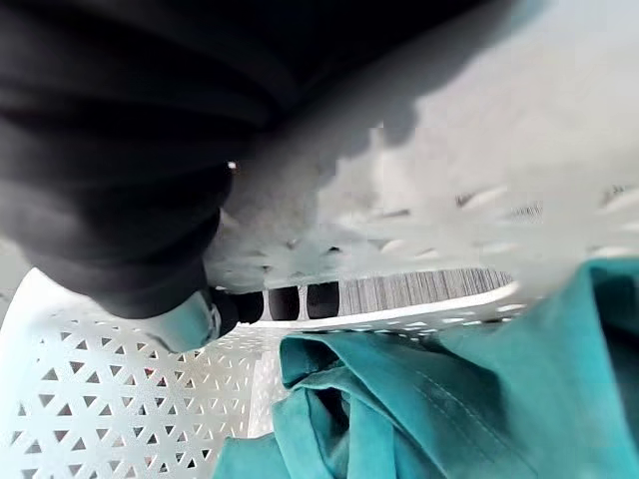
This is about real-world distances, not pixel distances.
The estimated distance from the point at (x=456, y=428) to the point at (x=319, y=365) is 0.07m.
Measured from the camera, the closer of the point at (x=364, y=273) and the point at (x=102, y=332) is the point at (x=364, y=273).
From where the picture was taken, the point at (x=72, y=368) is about 0.15m away.
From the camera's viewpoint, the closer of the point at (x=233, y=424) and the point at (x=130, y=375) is the point at (x=130, y=375).
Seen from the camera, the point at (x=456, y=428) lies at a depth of 0.12m.
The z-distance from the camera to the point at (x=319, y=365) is 0.16m.
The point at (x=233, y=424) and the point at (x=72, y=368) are 0.12m apart.
